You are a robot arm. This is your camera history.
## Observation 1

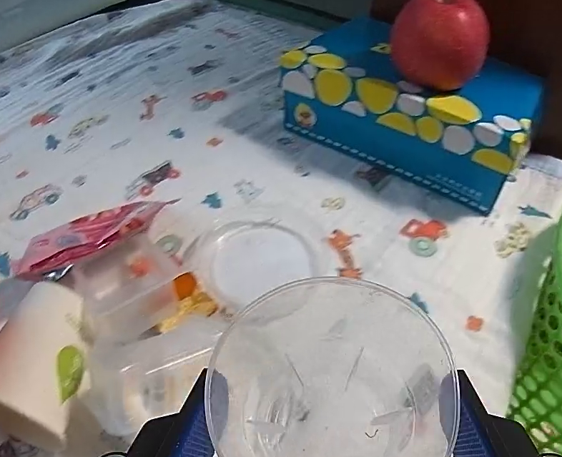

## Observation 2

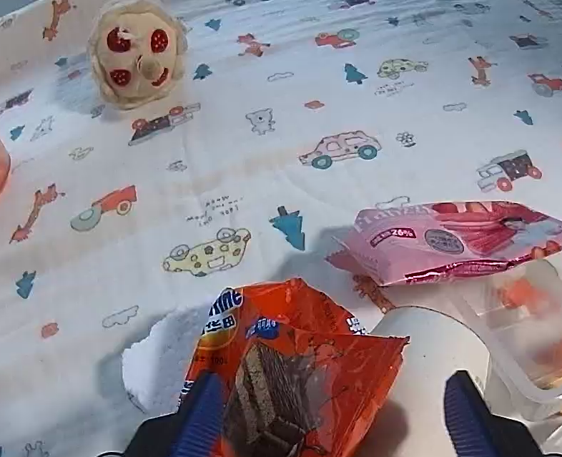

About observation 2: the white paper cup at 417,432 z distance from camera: 124 millimetres
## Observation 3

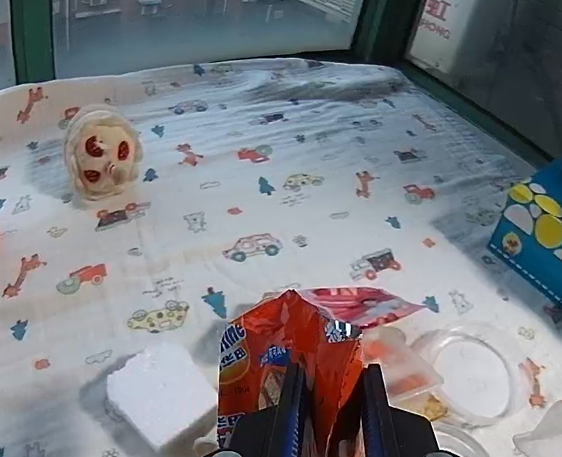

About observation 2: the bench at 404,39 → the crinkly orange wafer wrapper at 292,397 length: 369 millimetres
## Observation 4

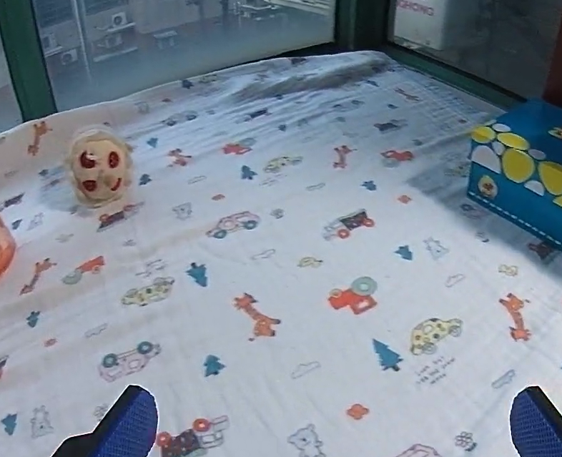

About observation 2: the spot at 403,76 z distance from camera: 341 millimetres
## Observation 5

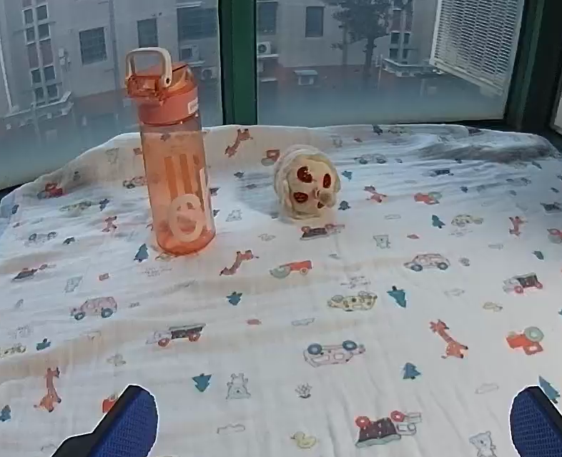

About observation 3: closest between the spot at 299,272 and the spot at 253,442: the spot at 253,442
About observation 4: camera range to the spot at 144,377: 311 millimetres
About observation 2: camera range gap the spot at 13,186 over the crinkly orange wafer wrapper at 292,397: 184 millimetres
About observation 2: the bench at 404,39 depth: 382 millimetres
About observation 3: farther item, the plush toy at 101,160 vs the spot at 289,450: the plush toy at 101,160
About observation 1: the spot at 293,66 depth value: 377 millimetres
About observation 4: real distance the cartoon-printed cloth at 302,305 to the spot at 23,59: 531 millimetres
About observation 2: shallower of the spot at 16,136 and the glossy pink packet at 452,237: the glossy pink packet at 452,237
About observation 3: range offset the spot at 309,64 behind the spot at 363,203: 251 millimetres
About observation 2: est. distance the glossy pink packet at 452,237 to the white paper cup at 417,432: 104 millimetres
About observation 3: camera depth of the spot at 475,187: 537 millimetres
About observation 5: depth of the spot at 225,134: 681 millimetres
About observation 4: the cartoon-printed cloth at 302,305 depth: 358 millimetres
